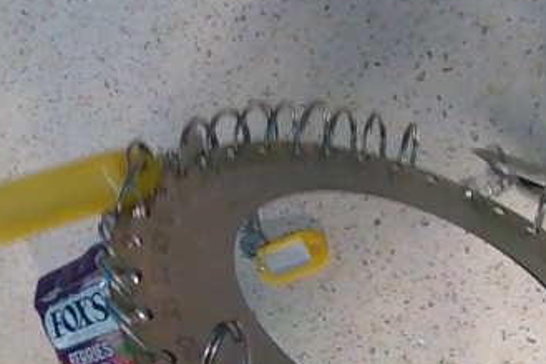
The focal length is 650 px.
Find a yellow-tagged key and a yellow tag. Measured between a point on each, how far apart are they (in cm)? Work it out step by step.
Yellow-tagged key: pixel (27, 205), depth: about 14.9 cm
Yellow tag: pixel (301, 253), depth: about 34.5 cm
Offset in the image plane: about 7.8 cm
Depth offset = 34.5 - 14.9 = 19.6 cm
Straight-line distance = sqrt(offset in the image plane^2 + depth offset^2) = sqrt(7.8^2 + 19.6^2) = 21.1 cm
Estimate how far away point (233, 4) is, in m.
0.322
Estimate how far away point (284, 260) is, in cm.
35.3
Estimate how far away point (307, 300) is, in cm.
35.5
